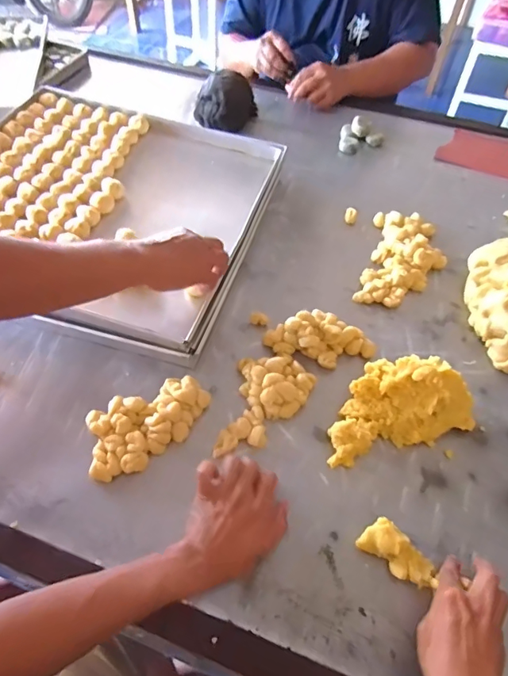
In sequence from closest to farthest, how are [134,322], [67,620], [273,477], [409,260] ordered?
[67,620] → [273,477] → [134,322] → [409,260]

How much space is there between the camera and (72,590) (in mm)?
351

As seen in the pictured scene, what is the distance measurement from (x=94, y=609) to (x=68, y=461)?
0.226m

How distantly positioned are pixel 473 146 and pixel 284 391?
805mm

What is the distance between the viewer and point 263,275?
778 mm

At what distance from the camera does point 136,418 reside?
0.572m

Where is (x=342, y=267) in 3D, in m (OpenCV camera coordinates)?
(0.148, -0.116, 0.793)

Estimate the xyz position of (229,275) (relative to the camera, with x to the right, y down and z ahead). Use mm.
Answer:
(-38, -94, 716)

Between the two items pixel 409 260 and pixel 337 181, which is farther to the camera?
pixel 337 181

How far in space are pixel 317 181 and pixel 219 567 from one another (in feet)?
2.570

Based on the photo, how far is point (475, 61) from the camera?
2184mm

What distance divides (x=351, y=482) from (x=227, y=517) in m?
0.169

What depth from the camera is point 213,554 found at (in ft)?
1.443

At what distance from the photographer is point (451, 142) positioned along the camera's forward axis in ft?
3.519

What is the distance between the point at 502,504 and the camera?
1.768 feet

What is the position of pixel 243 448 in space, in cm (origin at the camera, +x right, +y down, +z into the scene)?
(-1.4, 14.3, 57.1)

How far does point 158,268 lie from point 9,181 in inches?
17.02

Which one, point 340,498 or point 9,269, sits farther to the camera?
point 340,498

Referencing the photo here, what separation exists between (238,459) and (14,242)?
0.315 meters

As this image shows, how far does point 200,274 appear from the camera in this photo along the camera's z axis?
24.19 inches

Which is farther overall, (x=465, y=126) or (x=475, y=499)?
(x=465, y=126)

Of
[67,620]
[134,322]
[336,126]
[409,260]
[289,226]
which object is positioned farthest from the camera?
[336,126]

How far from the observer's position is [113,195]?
0.813 m
